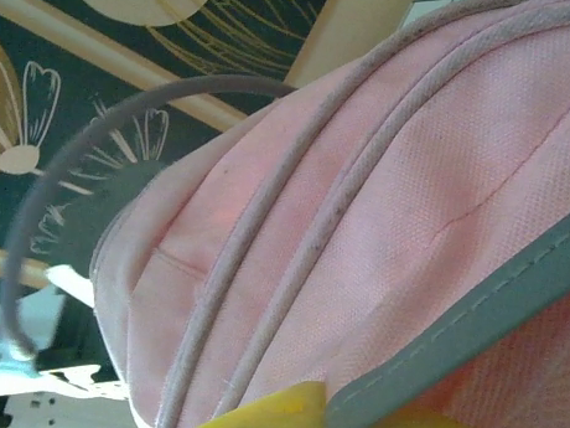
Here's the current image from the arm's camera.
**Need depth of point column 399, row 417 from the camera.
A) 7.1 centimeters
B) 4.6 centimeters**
A)

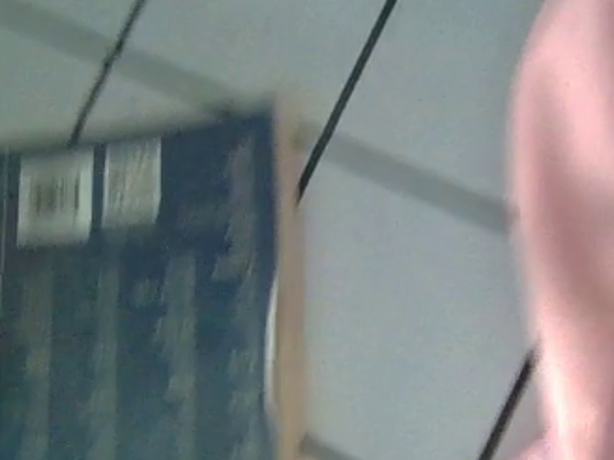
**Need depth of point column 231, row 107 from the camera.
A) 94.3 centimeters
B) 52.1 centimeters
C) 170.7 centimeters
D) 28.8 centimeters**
D)

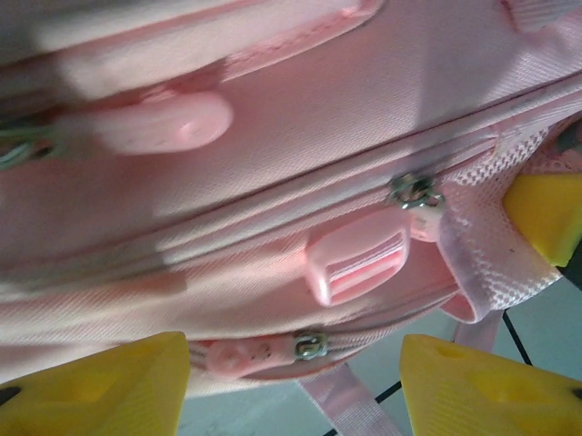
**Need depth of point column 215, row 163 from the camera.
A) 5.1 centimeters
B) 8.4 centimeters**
B)

